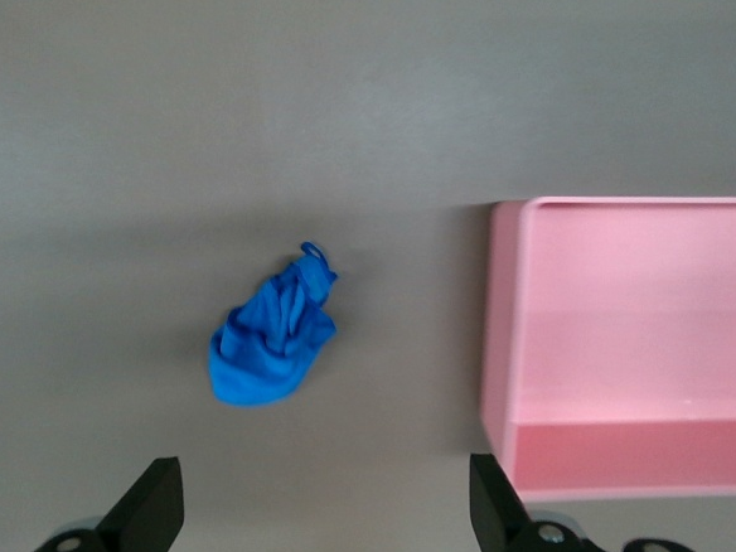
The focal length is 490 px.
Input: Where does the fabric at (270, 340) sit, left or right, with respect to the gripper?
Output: I'd say left.
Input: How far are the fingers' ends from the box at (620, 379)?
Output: Around 40.1 cm, I'd say.
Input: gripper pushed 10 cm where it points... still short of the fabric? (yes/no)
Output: Yes
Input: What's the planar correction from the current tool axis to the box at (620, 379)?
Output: Move the gripper 26.5 cm to the right and 6.4 cm down.
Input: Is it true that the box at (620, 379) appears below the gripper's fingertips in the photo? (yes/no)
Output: No.
